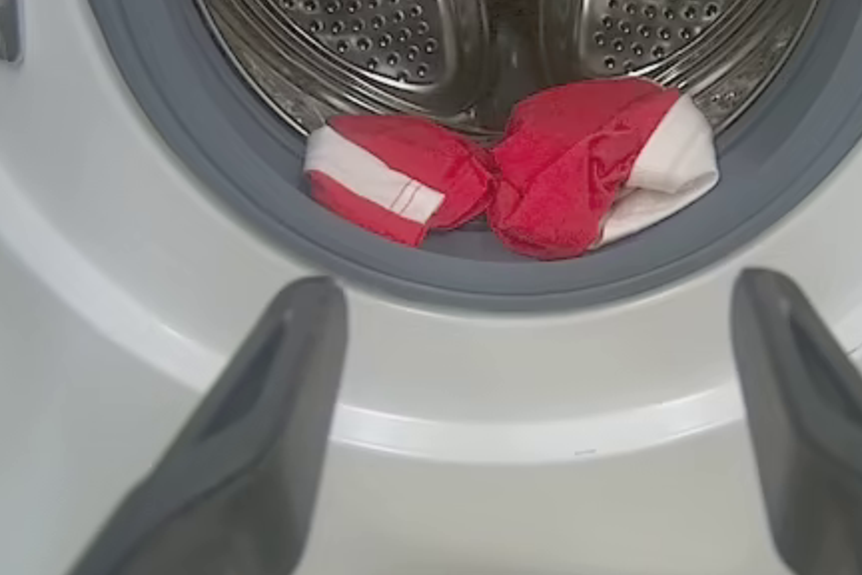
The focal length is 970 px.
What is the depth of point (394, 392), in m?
0.483
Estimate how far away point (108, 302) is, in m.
0.441
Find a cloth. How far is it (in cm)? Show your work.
Position in the image: (601, 156)
Edge pixels: (492, 199), (703, 116)
Apparent span = sqrt((703 - 492)^2 + (199 - 116)^2) = 227 px
Actual span ≈ 11.2 cm
Depth = focal length * actual span / apparent span = 970 * 11.2 / 227 = 47.9 cm
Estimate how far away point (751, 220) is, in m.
0.442
